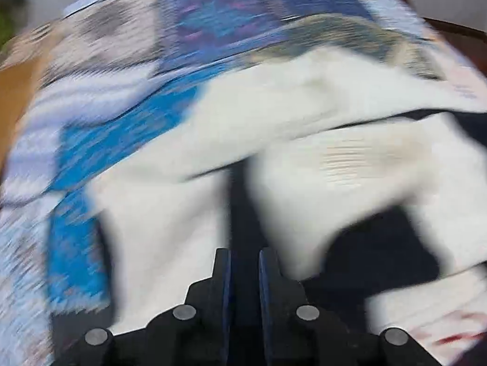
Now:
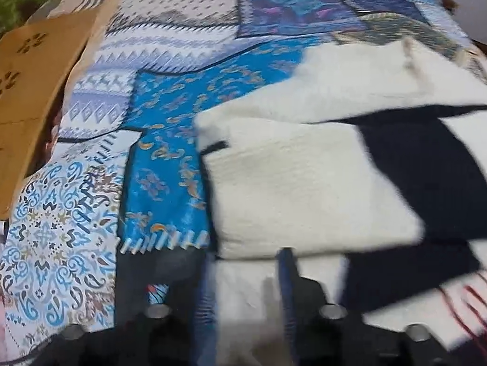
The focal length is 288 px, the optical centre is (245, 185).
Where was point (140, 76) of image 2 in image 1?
[66, 132]
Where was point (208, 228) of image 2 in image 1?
[109, 290]
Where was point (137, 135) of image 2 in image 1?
[59, 198]
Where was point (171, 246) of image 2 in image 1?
[85, 306]
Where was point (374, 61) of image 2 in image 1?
[274, 84]
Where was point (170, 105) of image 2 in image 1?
[88, 161]
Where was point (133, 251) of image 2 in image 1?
[59, 310]
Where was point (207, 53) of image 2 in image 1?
[126, 98]
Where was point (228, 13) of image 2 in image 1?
[150, 47]
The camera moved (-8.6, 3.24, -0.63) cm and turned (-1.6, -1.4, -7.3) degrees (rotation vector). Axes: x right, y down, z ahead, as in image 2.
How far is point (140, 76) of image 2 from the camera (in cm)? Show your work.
In image 1: (66, 132)
Lens distortion: too large to triangulate
Depth ~ 34.4 cm
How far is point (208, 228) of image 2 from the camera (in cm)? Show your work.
In image 1: (109, 290)
Lens distortion: too large to triangulate
Depth ~ 20.3 cm
